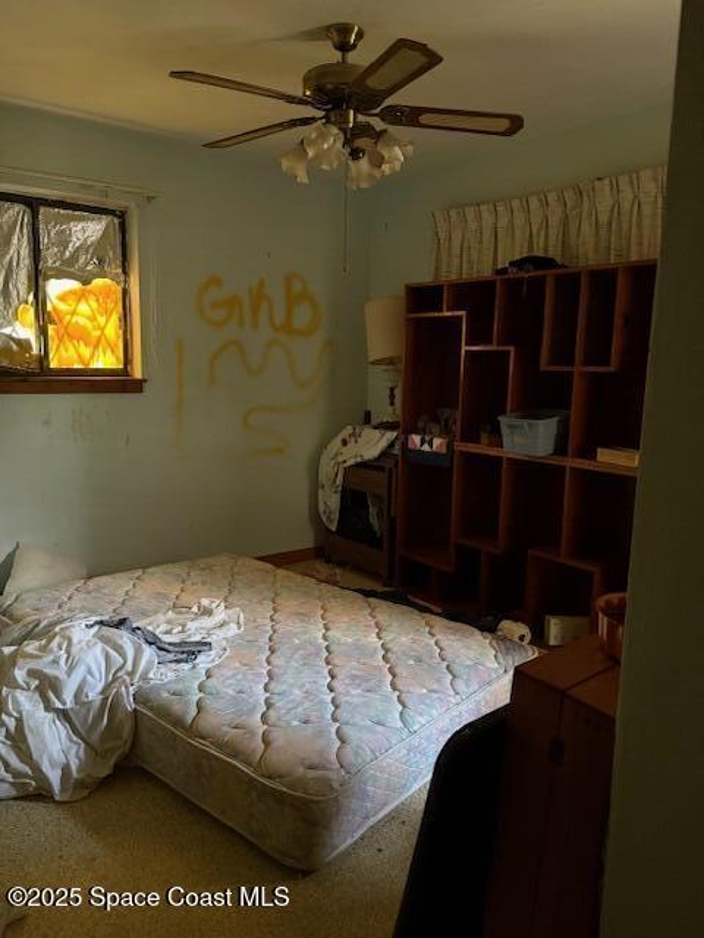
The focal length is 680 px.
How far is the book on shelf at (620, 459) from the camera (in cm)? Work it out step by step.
Edge pixels: (596, 454), (639, 459)
Real size ≈ 18.6 cm
Size in pixels = √((639 - 596)² + (459 - 454)²) = 43 px
Distance = focal length · real size / size in pixels = 680 · 18.6 / 43 = 294.1 cm
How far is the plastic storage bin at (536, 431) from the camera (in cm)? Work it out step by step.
Edge pixels: (499, 432), (565, 432)
Real size ≈ 31.0 cm
Size in pixels = 565 - 499 = 66 px
Distance = focal length · real size / size in pixels = 680 · 31.0 / 66 = 319.4 cm
